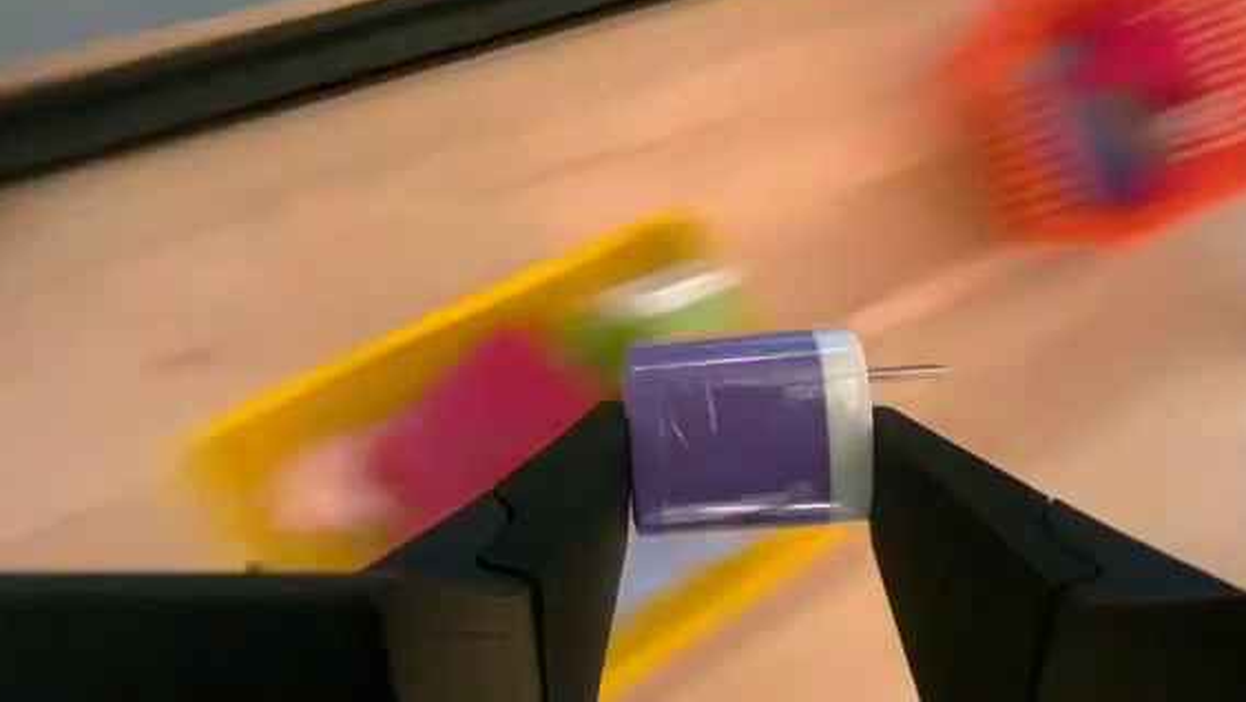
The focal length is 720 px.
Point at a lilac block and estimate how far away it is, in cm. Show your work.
Position in the image: (749, 432)
Edges: (743, 336), (756, 526)
Apparent size = sqrt((756 - 743)**2 + (526 - 336)**2) = 190 px
Real size ~ 2.6 cm
Distance = focal length * real size / apparent size = 720 * 2.6 / 190 = 9.9 cm
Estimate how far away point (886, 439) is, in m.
0.093
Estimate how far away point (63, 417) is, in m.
0.213
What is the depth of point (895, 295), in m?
0.304
